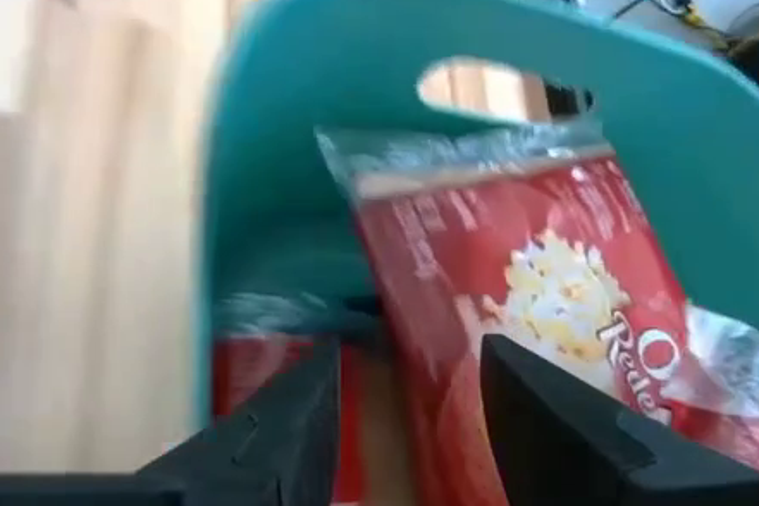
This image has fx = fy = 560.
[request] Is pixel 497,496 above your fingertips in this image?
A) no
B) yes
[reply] A) no
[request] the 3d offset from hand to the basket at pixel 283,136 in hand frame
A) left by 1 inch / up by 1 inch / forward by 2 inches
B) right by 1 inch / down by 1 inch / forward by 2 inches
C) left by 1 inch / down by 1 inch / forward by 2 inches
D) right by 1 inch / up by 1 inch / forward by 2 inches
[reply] A) left by 1 inch / up by 1 inch / forward by 2 inches
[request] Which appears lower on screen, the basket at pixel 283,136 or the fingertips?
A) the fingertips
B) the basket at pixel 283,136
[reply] A) the fingertips
